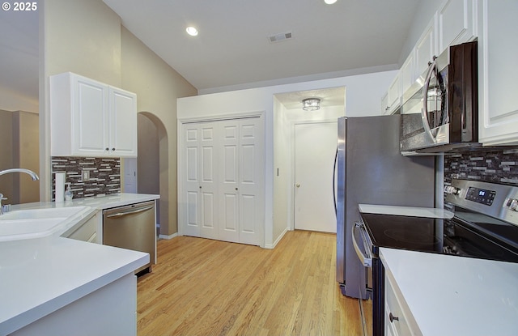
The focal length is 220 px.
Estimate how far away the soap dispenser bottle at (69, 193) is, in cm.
215.4
